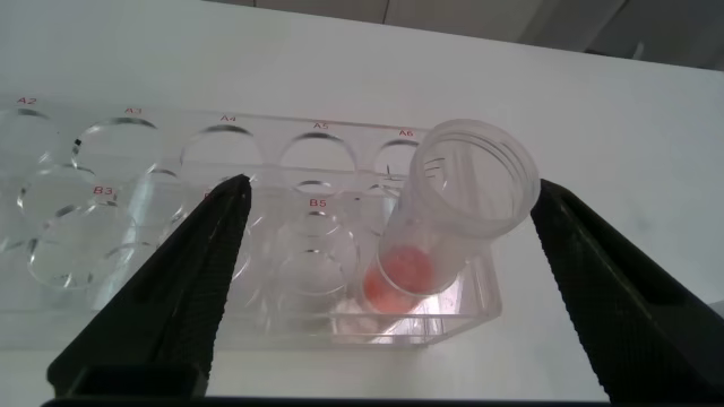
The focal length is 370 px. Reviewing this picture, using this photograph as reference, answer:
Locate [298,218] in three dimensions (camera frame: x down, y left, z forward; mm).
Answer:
(6, 21, 131)

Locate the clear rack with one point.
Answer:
(263,251)

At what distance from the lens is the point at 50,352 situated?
6.04 inches

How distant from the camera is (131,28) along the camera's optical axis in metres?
0.253

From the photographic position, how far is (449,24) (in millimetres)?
981

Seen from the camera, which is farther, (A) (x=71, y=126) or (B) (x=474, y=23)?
(B) (x=474, y=23)

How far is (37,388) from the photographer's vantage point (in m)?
0.147

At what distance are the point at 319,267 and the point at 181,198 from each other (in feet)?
0.176

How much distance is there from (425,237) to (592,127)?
0.247 metres

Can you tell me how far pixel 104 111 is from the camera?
0.135 metres

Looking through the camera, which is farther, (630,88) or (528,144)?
(630,88)

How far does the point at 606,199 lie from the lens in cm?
24.4

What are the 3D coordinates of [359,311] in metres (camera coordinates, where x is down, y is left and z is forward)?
(0.053, -0.002, 0.177)

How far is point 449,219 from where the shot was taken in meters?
0.089

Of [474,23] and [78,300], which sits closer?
[78,300]

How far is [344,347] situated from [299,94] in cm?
16.3

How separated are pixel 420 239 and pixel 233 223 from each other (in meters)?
0.053

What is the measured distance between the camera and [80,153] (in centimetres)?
12.7
